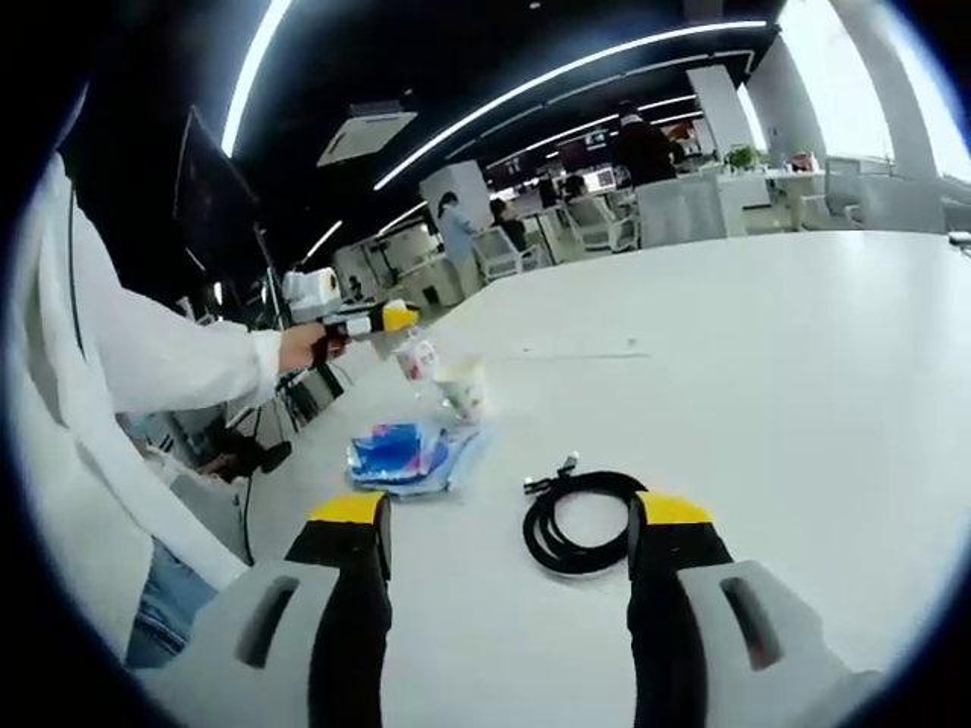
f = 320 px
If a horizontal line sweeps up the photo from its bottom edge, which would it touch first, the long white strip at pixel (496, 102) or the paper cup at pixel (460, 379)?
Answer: The paper cup
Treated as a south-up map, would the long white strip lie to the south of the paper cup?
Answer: Yes
